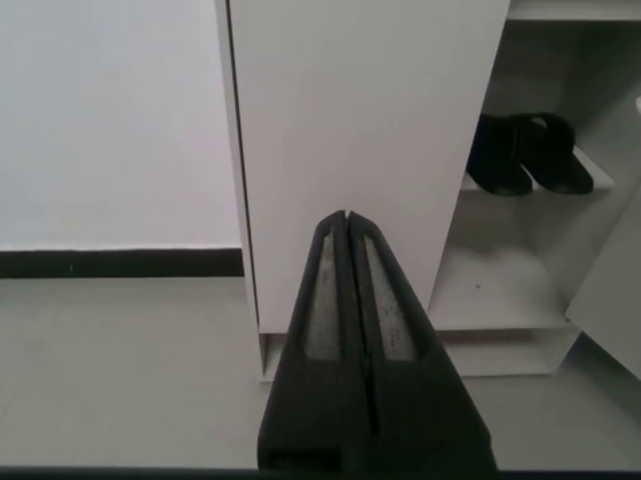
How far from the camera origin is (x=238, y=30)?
0.35m

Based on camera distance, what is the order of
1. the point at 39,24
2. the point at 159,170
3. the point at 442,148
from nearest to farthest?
the point at 442,148 < the point at 39,24 < the point at 159,170

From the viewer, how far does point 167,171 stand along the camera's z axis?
28.56 inches

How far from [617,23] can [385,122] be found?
0.38m

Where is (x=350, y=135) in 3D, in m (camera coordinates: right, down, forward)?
(0.029, -0.100, 0.421)

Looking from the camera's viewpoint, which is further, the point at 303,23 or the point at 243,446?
the point at 243,446

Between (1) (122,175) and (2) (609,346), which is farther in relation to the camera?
(1) (122,175)

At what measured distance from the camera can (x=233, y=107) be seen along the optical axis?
386mm

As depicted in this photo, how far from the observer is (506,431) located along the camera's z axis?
656mm

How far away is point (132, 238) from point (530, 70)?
721 mm

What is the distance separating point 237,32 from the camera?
0.35 metres

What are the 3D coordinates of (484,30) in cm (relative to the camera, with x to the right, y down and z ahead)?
(13.9, -17.8, 37.3)

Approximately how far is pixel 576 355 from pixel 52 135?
3.092 ft

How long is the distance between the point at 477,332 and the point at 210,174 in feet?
1.74

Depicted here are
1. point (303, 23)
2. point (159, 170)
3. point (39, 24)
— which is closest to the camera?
point (303, 23)

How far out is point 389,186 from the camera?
46.4 centimetres

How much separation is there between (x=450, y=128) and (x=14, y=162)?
683 millimetres

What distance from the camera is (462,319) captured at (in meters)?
0.64

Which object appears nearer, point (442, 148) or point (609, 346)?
point (442, 148)

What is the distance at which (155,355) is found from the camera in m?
0.73

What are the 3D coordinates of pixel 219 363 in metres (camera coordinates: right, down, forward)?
(-0.167, 0.205, 0.719)

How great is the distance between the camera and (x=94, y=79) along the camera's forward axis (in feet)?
2.06

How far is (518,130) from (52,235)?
0.81 meters
